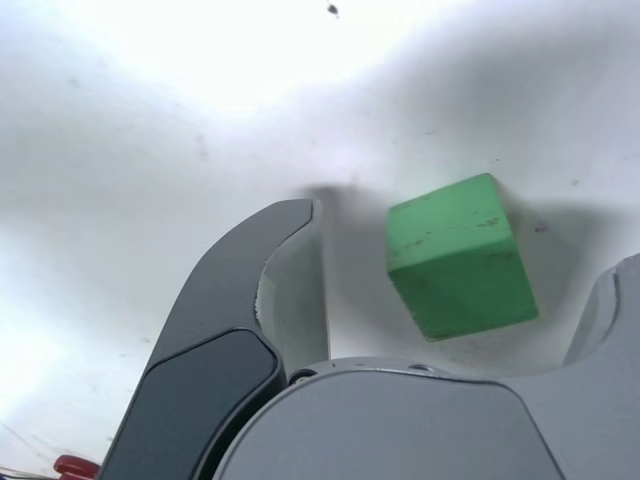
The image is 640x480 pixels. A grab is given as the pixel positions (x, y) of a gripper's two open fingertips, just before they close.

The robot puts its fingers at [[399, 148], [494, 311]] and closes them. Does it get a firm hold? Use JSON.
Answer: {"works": true}

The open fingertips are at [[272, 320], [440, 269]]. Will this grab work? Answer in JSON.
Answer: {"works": false, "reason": "finger_hits_object"}

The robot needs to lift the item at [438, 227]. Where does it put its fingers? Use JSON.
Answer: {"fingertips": [[378, 263], [541, 214]]}

